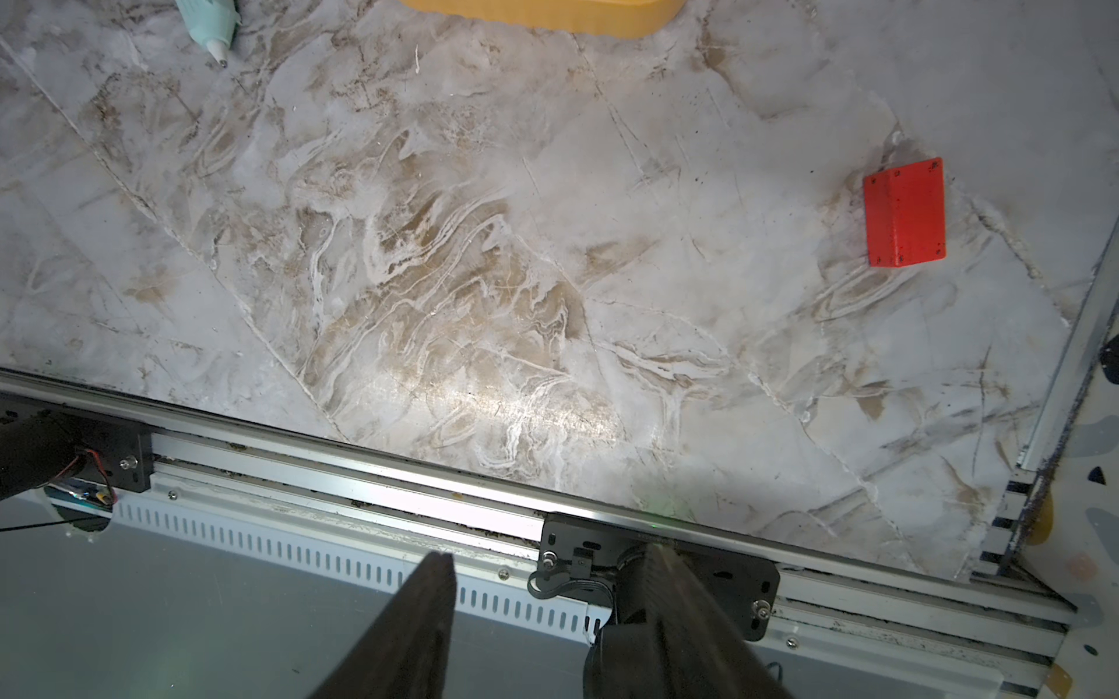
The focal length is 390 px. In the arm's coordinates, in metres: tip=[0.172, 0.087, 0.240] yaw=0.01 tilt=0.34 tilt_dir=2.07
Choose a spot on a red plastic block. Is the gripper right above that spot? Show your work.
Red plastic block: pixel (905, 213)
Going straight down, the gripper lands at: (600, 365)
Offset right in the image ~ 0.188 m
Offset up in the image ~ 0.104 m
Image right, in the arm's axes = (cos(yaw), sin(yaw)) = (cos(0.01), sin(0.01)) = (1.000, 0.010)
Image up, in the arm's axes = (-sin(yaw), cos(yaw)) = (-0.010, 1.000)
Move = offset right * image right + offset up * image up = 0.188 * (1.000, 0.010) + 0.104 * (-0.010, 1.000) = (0.187, 0.106) m
Goal = tip + move = (0.172, 0.087) + (0.187, 0.106) = (0.359, 0.193) m
Distance to move = sqrt(0.187**2 + 0.106**2) = 0.215 m
Lined up (within 0.02 m)? 0.215 >= 0.02, so no
